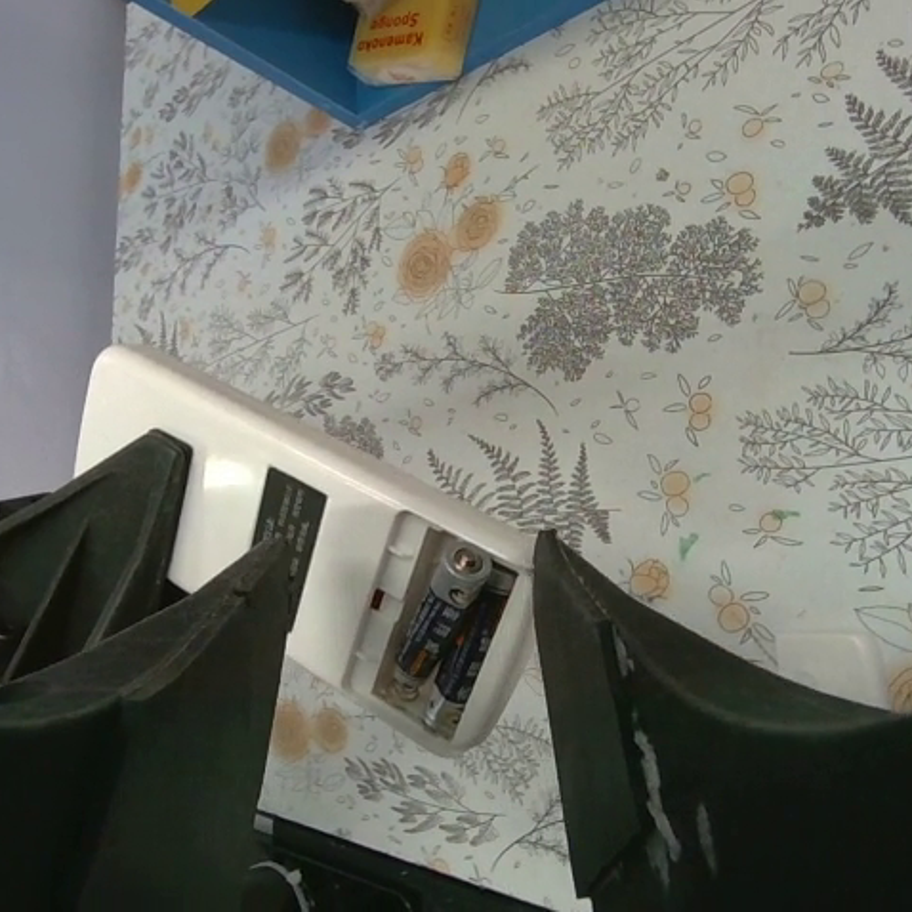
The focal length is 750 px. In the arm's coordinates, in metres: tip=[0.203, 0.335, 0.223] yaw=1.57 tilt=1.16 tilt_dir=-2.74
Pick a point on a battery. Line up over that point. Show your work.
Battery: at (462, 569)
Going straight down, the gripper lands at: (447, 558)
Error right in the picture ≈ 0.003 m
Error up in the picture ≈ -0.002 m
Picture right, in the arm's axes = (cos(yaw), sin(yaw)) = (cos(1.57), sin(1.57)) = (0.001, 1.000)
Picture up, in the arm's axes = (-sin(yaw), cos(yaw)) = (-1.000, 0.001)
Move = error right · picture right + error up · picture up = 0.003 · (0.001, 1.000) + (-0.002) · (-1.000, 0.001) = (0.002, 0.003) m
Target = tip + move = (0.203, 0.335) + (0.002, 0.003) = (0.205, 0.338) m
Length of the move = √(0.002² + 0.003²) = 0.004 m
Already lined up (within 0.02 m)? 0.004 < 0.02, so yes
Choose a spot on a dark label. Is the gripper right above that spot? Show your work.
Dark label: at (292, 506)
Going straight down, the gripper lands at: (447, 558)
Error right in the picture ≈ -0.034 m
Error up in the picture ≈ 0.012 m
Picture right, in the arm's axes = (cos(yaw), sin(yaw)) = (cos(1.57), sin(1.57)) = (0.001, 1.000)
Picture up, in the arm's axes = (-sin(yaw), cos(yaw)) = (-1.000, 0.001)
Move = error right · picture right + error up · picture up = -0.034 · (0.001, 1.000) + 0.012 · (-1.000, 0.001) = (-0.012, -0.034) m
Target = tip + move = (0.203, 0.335) + (-0.012, -0.034) = (0.191, 0.301) m
Length of the move = √((-0.012)² + (-0.034)²) = 0.036 m
Lined up (within 0.02 m)? 0.036 ≥ 0.02, so no
